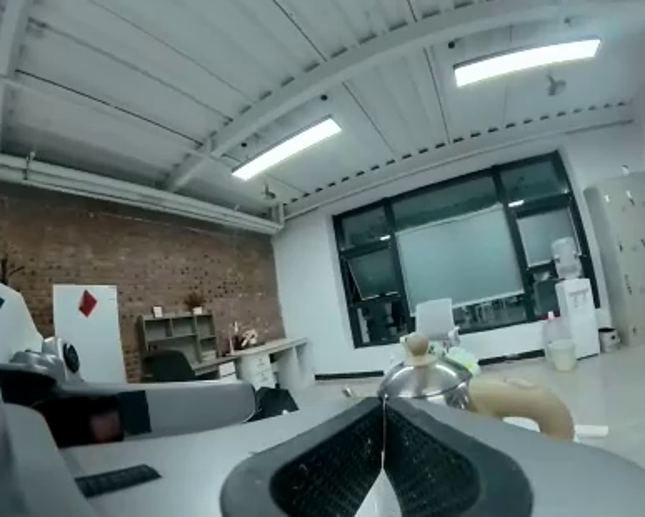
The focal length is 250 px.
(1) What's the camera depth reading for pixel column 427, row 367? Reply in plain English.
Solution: From the viewpoint of this photo, pixel column 427, row 367 is 0.20 m away.
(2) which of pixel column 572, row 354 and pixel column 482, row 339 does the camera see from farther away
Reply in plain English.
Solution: Between pixel column 572, row 354 and pixel column 482, row 339, the object deeper in the scene is pixel column 482, row 339.
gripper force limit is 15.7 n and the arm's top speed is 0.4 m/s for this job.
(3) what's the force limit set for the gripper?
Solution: the gripper force limit is 15.7 n.
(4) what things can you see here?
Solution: there's a shiny lidded pot with a tan handle, a black gripper, desks, chairs, a water dispenser, a window and ceiling lights.
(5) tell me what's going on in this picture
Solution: a gripper points at a shiny metal kettle on a pale table, in an office-like room with a brick wall and a big dark-framed window.
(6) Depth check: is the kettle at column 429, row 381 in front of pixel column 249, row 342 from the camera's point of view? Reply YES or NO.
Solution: YES
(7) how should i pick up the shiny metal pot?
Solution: by its tan side handle, keeping it level
